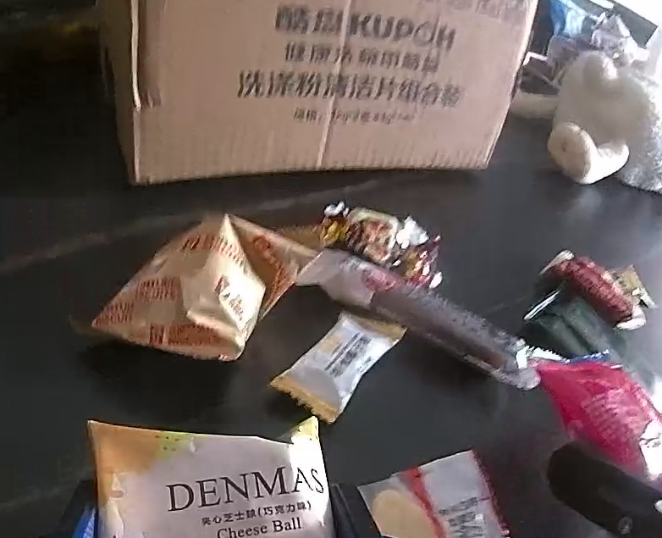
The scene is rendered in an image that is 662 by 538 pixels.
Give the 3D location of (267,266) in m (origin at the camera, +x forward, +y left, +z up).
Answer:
(0.185, 0.022, 0.001)

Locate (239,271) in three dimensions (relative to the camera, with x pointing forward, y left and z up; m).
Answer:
(0.173, 0.030, -0.001)

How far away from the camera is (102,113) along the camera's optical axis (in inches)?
12.56

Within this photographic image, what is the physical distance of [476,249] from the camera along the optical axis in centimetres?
27.6

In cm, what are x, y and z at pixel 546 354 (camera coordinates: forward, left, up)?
(20.5, -9.2, -3.2)

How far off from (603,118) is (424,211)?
259 millimetres

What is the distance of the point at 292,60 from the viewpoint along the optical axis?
0.785ft

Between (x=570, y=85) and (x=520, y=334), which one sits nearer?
(x=520, y=334)

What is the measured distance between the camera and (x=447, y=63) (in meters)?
0.275

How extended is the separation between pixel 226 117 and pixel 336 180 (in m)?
0.078

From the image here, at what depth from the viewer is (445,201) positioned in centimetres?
30.8

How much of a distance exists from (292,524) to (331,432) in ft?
0.211

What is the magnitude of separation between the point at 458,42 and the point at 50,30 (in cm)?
26.1

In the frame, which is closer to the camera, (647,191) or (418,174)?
(418,174)

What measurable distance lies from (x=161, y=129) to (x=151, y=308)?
0.360 ft

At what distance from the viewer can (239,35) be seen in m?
0.220

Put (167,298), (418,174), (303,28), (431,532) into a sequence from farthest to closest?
(418,174) → (303,28) → (167,298) → (431,532)

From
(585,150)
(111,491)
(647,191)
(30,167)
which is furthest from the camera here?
(647,191)

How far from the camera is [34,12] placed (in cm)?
29.6

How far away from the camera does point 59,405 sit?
152mm

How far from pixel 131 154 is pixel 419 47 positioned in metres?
0.160

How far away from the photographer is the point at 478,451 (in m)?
0.178
